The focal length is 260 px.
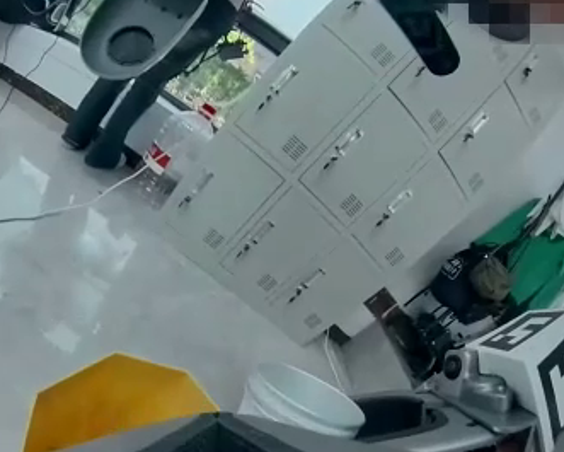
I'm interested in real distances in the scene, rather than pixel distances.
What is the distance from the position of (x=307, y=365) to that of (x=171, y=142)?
118.4cm

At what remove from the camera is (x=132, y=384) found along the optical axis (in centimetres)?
22.2

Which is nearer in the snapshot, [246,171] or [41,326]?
[41,326]

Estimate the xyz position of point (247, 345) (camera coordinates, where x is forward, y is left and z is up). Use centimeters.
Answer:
(87.0, 11.1, -43.5)

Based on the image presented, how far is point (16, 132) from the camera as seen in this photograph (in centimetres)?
75.4

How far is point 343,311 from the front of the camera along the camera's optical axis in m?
1.154

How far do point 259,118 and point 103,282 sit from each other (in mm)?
733

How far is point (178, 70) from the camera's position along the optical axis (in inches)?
40.01

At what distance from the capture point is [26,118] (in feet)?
2.914

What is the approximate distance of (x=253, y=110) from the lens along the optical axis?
34.84 inches

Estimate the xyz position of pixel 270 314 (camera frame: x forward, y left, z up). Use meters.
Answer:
(1.131, 0.043, -0.400)

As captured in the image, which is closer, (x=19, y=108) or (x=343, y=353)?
(x=19, y=108)

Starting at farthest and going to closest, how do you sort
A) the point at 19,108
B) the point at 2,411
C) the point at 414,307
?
the point at 414,307 > the point at 19,108 > the point at 2,411

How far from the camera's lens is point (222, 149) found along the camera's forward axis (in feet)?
2.994

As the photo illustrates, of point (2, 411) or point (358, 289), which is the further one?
point (358, 289)

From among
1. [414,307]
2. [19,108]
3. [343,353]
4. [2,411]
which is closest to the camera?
[2,411]

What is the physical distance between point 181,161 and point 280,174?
1.532 ft

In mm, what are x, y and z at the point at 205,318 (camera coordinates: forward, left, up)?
(803, 253, -310)

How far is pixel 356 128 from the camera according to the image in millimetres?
934

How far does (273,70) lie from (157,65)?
0.489 meters

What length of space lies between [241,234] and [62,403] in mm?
881

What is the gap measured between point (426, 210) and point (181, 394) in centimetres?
108.8

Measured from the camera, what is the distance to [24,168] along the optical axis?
648 mm
